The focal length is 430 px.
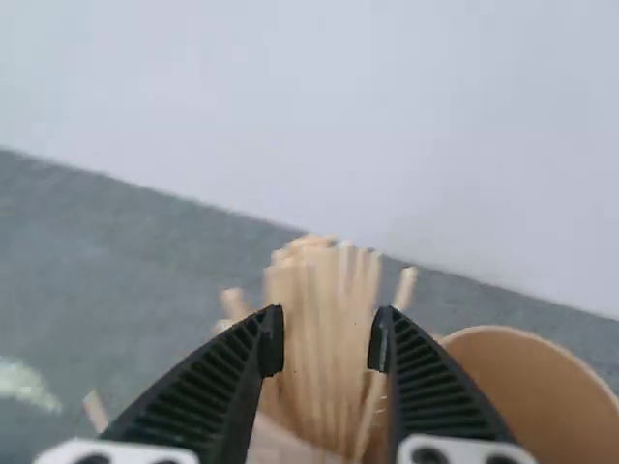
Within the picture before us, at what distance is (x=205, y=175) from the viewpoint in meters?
0.48

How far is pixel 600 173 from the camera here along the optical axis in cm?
39.4

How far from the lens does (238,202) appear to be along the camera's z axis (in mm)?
498

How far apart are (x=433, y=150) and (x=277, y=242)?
0.18 meters

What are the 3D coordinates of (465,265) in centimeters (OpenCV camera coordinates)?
(16.3, 3.7, 48.7)

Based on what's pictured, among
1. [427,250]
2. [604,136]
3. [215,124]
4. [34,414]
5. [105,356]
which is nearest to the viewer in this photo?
[34,414]

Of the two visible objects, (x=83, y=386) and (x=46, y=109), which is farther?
(x=46, y=109)

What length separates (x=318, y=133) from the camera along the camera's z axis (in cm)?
42.5

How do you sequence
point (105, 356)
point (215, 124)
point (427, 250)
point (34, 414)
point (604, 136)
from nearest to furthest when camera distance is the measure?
point (34, 414) < point (105, 356) < point (604, 136) < point (215, 124) < point (427, 250)

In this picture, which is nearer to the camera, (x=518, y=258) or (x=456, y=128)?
(x=456, y=128)

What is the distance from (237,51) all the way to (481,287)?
0.35m

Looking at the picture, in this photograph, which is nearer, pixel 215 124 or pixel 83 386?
pixel 83 386

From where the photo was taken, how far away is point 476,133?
39.4 centimetres

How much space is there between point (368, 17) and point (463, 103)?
0.11m

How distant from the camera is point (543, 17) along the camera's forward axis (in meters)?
0.33

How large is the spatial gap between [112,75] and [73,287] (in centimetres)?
20.8

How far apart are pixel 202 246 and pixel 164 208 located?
7.1 cm

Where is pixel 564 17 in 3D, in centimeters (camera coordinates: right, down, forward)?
(18.3, -16.0, 32.6)

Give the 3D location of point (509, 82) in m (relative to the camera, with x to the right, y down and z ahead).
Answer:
(0.157, -0.124, 0.362)

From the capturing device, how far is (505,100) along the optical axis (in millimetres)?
371

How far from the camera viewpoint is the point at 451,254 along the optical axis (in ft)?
1.58

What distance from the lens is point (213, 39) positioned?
387 mm

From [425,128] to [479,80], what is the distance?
0.194 feet
